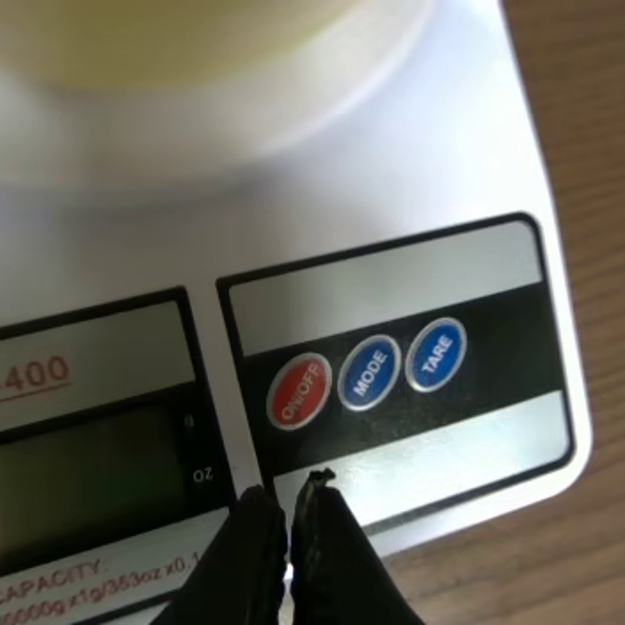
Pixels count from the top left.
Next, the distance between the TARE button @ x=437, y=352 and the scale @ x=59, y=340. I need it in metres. 0.071 m
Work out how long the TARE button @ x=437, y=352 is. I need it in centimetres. 1.6 cm
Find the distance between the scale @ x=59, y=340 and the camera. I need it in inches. 3.9 in
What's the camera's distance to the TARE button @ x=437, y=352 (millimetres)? 116 mm
